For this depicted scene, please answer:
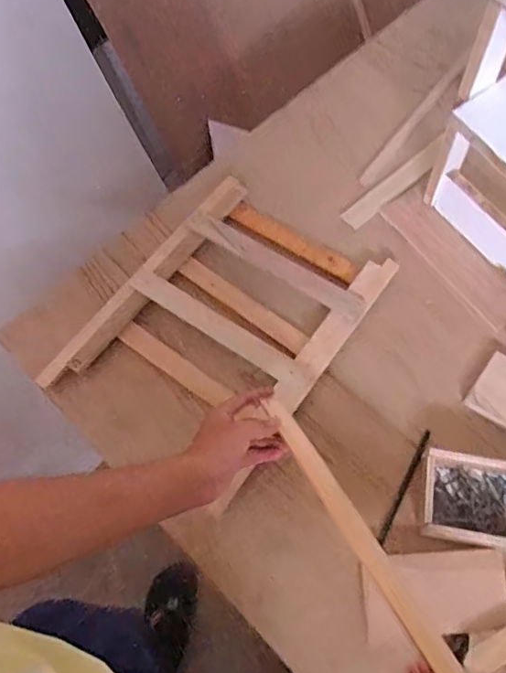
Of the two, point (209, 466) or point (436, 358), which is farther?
point (436, 358)

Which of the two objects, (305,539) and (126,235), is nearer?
(305,539)

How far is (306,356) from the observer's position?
0.724 meters

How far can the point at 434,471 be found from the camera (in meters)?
0.637

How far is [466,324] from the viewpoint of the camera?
2.486 feet

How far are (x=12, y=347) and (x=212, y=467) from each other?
1.366 ft

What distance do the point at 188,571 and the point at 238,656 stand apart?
4.20 inches

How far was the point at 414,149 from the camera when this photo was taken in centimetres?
92.3

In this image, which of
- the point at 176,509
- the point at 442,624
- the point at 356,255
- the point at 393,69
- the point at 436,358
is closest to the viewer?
the point at 176,509

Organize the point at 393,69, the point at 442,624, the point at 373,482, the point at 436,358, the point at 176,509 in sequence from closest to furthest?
1. the point at 176,509
2. the point at 442,624
3. the point at 373,482
4. the point at 436,358
5. the point at 393,69

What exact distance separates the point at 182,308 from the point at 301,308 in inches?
6.59

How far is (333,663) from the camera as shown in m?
0.597

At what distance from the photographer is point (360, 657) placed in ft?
1.942

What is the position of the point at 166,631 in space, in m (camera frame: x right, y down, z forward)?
(-0.099, 0.340, 0.625)

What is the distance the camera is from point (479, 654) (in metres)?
0.567

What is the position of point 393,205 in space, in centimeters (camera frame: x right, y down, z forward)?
(22.4, -20.9, 83.9)

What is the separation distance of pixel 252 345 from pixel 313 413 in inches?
4.91

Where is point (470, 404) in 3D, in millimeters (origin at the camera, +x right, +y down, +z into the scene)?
(287, 90, 698)

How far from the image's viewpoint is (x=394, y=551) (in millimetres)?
622

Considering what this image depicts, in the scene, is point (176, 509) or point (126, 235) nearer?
point (176, 509)

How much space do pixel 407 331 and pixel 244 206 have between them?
1.050 ft

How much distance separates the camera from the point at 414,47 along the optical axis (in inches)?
39.69

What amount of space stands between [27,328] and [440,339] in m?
0.590
